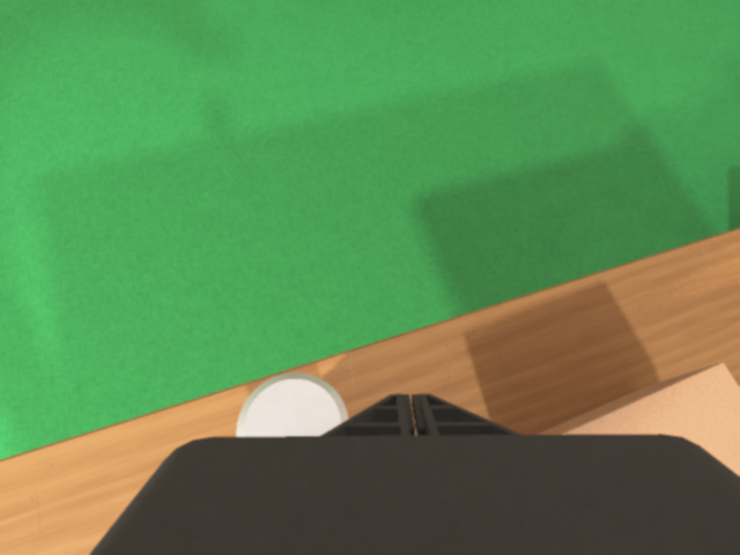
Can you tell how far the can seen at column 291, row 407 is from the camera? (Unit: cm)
24.0 cm or so.

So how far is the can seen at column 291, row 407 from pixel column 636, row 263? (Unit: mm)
It comes to 351 mm.

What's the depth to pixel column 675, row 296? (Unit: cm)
Looks like 43.8 cm.

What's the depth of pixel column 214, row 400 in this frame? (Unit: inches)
That's 14.4 in.

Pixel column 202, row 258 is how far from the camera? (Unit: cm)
Pixel column 202, row 258 sits about 139.3 cm away.

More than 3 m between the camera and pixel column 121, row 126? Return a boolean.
False

